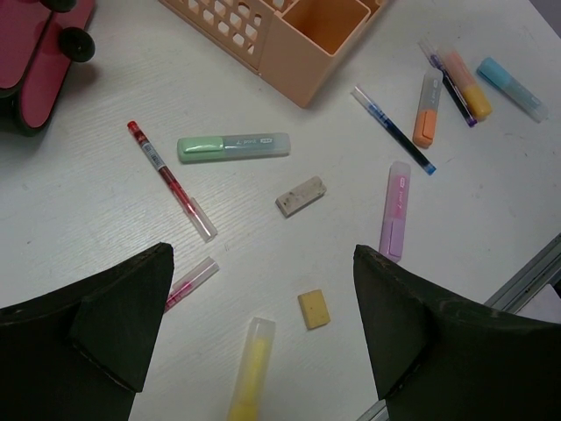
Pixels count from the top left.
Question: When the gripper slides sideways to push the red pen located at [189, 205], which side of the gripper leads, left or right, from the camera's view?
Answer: left

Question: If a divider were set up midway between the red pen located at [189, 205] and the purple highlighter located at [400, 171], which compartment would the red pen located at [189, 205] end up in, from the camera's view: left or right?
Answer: left

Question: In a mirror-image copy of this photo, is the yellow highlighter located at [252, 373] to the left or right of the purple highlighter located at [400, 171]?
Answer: right

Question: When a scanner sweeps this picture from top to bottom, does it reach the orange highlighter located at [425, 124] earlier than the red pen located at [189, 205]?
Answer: yes

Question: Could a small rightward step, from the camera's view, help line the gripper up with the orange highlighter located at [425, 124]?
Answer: yes

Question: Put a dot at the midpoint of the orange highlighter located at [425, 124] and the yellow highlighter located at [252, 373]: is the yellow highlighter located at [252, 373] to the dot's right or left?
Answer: left

